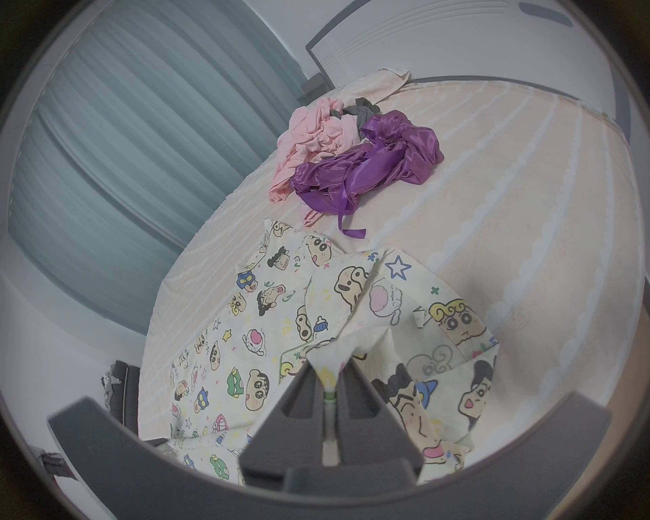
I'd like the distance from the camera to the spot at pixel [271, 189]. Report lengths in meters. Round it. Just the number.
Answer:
0.41
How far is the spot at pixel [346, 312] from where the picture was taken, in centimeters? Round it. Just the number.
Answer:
17
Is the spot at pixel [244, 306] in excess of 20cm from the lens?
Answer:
yes
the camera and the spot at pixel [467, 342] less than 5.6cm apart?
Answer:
no
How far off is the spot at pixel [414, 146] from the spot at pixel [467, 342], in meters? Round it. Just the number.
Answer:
0.24
